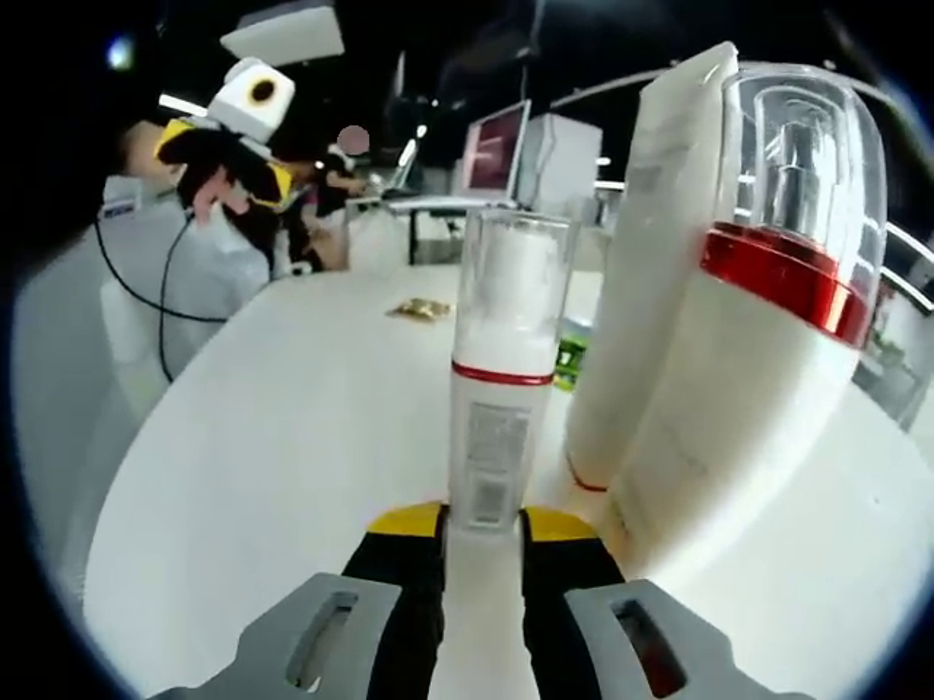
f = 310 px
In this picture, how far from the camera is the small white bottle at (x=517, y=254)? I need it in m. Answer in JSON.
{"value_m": 0.066}
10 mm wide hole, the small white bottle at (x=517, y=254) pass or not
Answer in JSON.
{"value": false}
